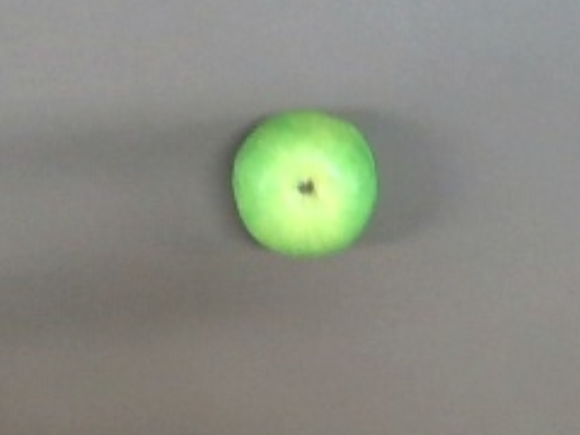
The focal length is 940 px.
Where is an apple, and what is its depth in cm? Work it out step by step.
Position in the image: (305, 167)
Edge pixels: (233, 183), (378, 183)
Span in pixels = 378 - 233 = 145 px
Actual span ~ 7.7 cm
Distance from the camera = focal length * actual span / span in pixels = 940 * 7.7 / 145 = 49.9 cm
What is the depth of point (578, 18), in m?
0.515
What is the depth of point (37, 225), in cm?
57.6
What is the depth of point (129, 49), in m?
0.549
